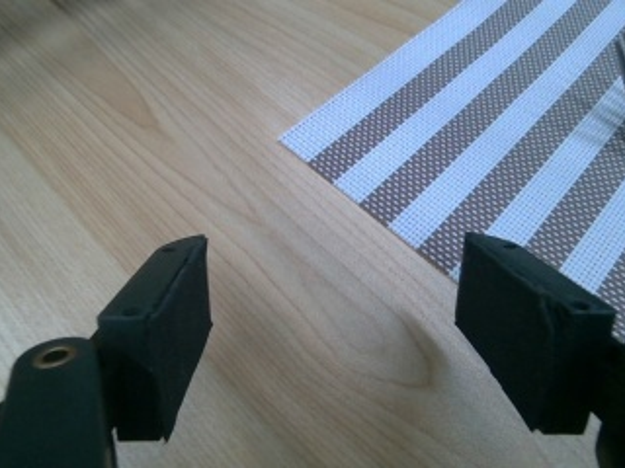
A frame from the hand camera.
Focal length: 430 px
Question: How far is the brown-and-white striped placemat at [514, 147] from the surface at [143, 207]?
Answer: ~12.5 cm.

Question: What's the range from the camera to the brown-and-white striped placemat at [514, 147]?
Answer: ~14.8 cm.

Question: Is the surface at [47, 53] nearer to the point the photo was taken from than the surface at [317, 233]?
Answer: No.

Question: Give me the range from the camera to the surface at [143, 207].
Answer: ~12.9 cm.

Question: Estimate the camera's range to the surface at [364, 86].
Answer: ~15.9 cm.

